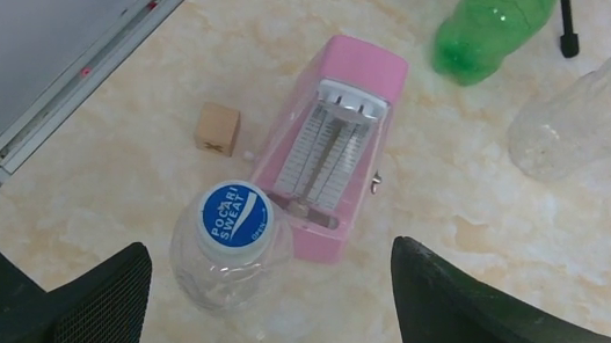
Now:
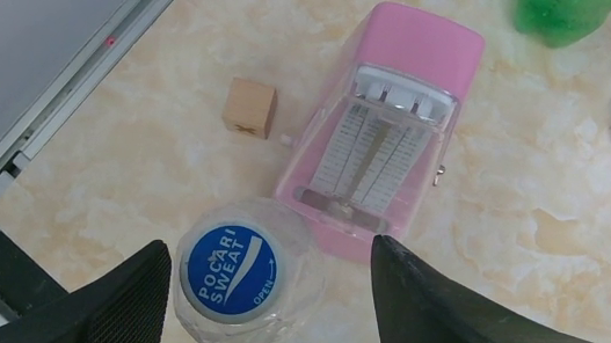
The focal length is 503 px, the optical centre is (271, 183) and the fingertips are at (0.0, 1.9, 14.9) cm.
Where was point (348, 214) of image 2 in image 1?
[304, 212]
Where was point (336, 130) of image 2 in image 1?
[300, 132]
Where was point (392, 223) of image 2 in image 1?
[340, 219]
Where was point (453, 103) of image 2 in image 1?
[388, 107]
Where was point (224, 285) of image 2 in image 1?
[230, 226]
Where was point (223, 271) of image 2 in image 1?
[228, 216]
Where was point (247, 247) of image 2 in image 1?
[246, 199]
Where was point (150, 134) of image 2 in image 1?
[126, 151]
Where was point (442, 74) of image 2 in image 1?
[381, 87]
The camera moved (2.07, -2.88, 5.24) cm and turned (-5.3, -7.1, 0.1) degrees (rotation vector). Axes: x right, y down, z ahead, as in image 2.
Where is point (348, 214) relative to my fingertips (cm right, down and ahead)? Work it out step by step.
In image 1: (304, 212)
Lens distortion: small
Corrected for the turn = (304, 212) rotated by (5.3, 7.1, -0.1) degrees = (367, 165)
Parallax in y = 165 - 214 = -49 px
Pixels from centre = 165 - 183 = -18 px
Depth = (focal length × move down - pixels from centre × move ahead) / parallax = (503 × (-2.88) - (-18) × 5.24) / (-49) = (-1448.64 - (-94.32)) / (-49) = -1354.32 / (-49) = 27.6 cm
Right of the camera = (x - centre x) × depth / focal length = (348 - 271) × 27.6 / 503 = 4.2 cm
Down from the camera = (y - centre y) × depth / focal length = (214 - 183) × 27.6 / 503 = 1.7 cm
Offset = (right, down, depth) - fingertips = (4.2, 1.7, 27.6) - (0.0, 1.9, 14.9) = (4.2, -0.2, 12.7) cm
Between the fingers? no
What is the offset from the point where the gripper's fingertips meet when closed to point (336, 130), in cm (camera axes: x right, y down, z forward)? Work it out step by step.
In image 1: (300, 132)
Lens distortion: small
Corrected for the turn = (300, 132) rotated by (5.3, 7.1, -0.1) degrees = (364, 83)
Parallax in y = 83 - 130 = -47 px
Pixels from centre = 83 - 183 = -100 px
Depth = (focal length × move down - pixels from centre × move ahead) / parallax = (503 × (-2.88) - (-100) × 5.24) / (-47) = (-1448.64 - (-524)) / (-47) = -924.64 / (-47) = 19.7 cm
Right of the camera = (x - centre x) × depth / focal length = (336 - 271) × 19.7 / 503 = 2.5 cm
Down from the camera = (y - centre y) × depth / focal length = (130 - 183) × 19.7 / 503 = -2.1 cm
Offset = (right, down, depth) - fingertips = (2.5, -2.1, 19.7) - (0.0, 1.9, 14.9) = (2.5, -4.0, 4.8) cm
Between the fingers? no
